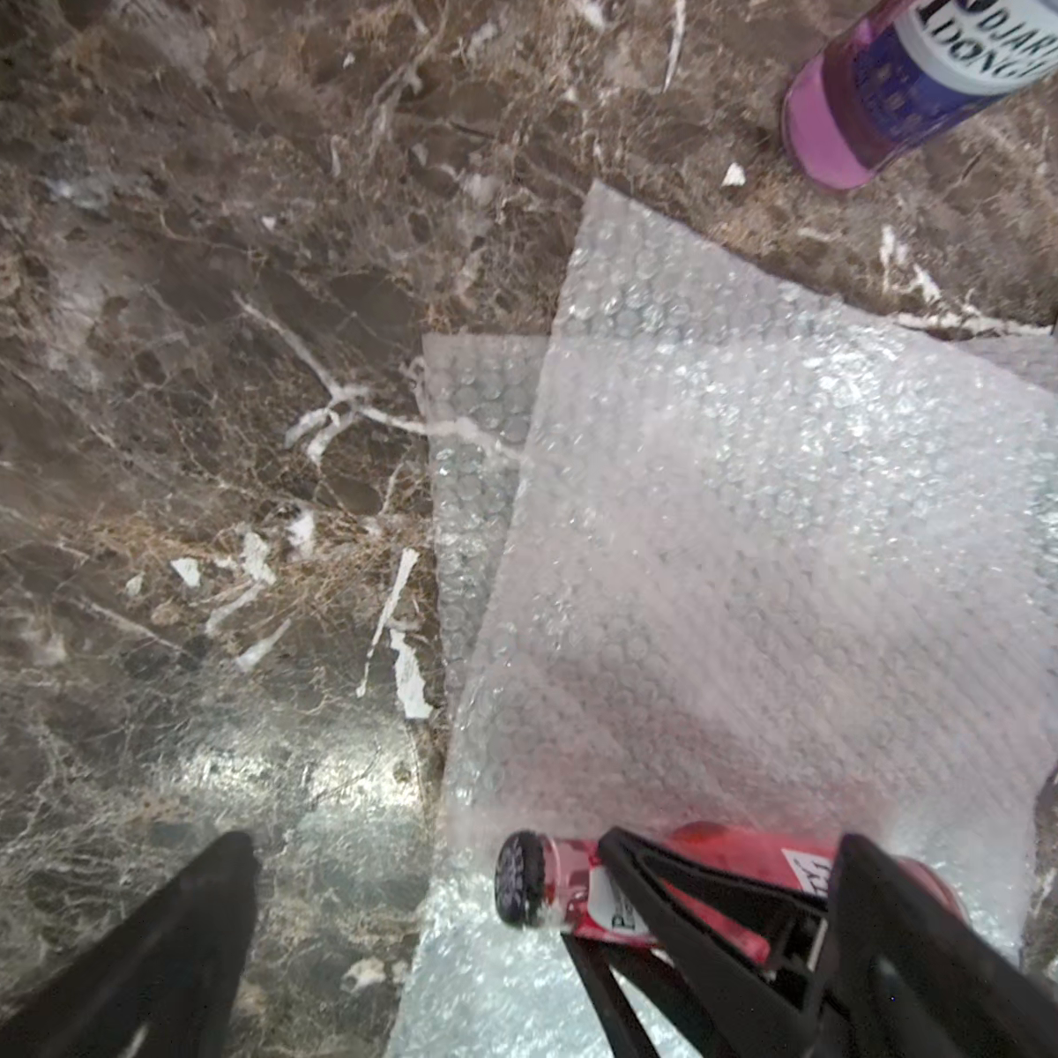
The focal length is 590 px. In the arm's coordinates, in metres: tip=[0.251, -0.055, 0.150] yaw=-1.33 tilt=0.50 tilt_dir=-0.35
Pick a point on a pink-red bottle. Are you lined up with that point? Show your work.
Pink-red bottle: pixel (927, 60)
Where the gripper would land: (434, 645)
Offset right in the picture ≈ 0.155 m
Offset up in the picture ≈ 0.187 m
Picture right, in the arm's axes = (cos(yaw), sin(yaw)) = (cos(-1.33), sin(-1.33)) = (0.238, -0.971)
Picture up, in the arm's axes = (-sin(yaw), cos(yaw)) = (0.971, 0.238)
Move = offset right × picture right + offset up × picture up = 0.155 × (0.238, -0.971) + 0.187 × (0.971, 0.238) = (0.218, -0.106) m
Goal = tip + move = (0.251, -0.055) + (0.218, -0.106) = (0.469, -0.161) m
Length of the move = √(0.218² + (-0.106)²) = 0.242 m
Lined up (within 0.02 m)? 0.242 ≥ 0.02, so no
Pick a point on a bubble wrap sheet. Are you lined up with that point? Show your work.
Bubble wrap sheet: pixel (845, 553)
Where the gripper would land: (434, 645)
Offset right in the picture ≈ 0.193 m
Offset up in the picture ≈ 0.027 m
Picture right, in the arm's axes = (cos(yaw), sin(yaw)) = (cos(-1.33), sin(-1.33)) = (0.238, -0.971)
Picture up, in the arm's axes = (-sin(yaw), cos(yaw)) = (0.971, 0.238)
Move = offset right × picture right + offset up × picture up = 0.193 × (0.238, -0.971) + 0.027 × (0.971, 0.238) = (0.072, -0.181) m
Goal = tip + move = (0.251, -0.055) + (0.072, -0.181) = (0.323, -0.236) m
Length of the move = √(0.072² + (-0.181)²) = 0.195 m
Lined up (within 0.02 m)? 0.195 ≥ 0.02, so no
